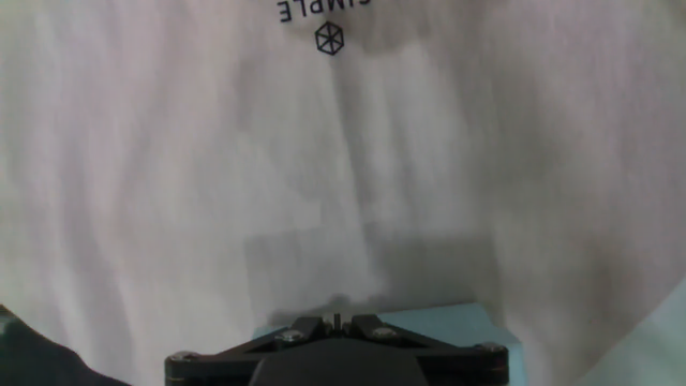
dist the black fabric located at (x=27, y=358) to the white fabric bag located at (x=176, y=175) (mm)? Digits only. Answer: 163
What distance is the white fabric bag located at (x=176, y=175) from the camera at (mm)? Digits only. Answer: 298
